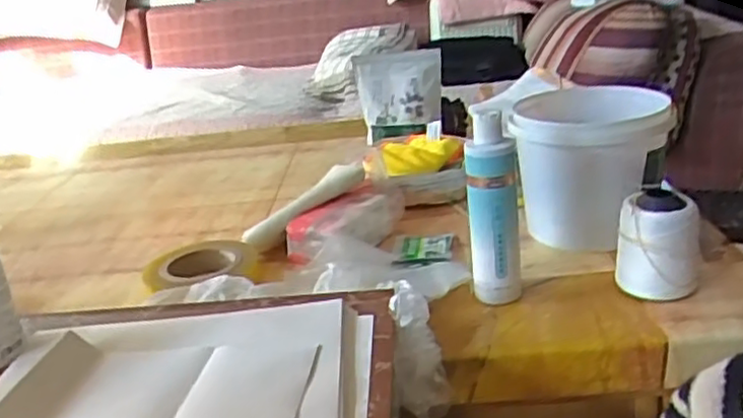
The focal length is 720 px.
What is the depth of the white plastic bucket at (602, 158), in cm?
79.5
